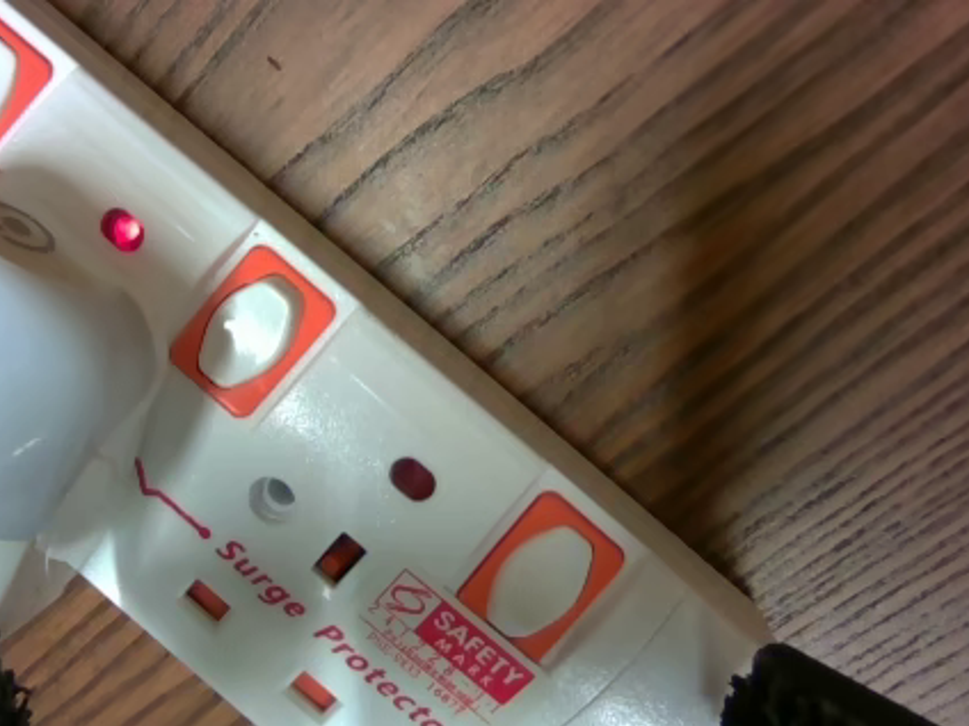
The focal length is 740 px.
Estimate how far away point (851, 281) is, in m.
0.108
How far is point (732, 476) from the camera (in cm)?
11.9
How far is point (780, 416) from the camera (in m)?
0.115
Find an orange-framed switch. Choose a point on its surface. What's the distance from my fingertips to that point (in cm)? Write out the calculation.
Where the fingertips would meet: pixel (387, 680), depth ≈ 9.5 cm
Orange-framed switch: pixel (549, 567), depth ≈ 10.5 cm
Ahead = object depth - fingertip depth = 10.5 - 9.5 = 1.0 cm
Right of the fingertips ≈ 2.3 cm
Down from the fingertips ≈ -1.2 cm
Straight-line distance = √(ahead² + right² + down²) = √(1.0² + 2.3² + (-1.2)²) = 2.8 cm
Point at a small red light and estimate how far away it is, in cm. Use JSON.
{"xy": [124, 229], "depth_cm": 10.6}
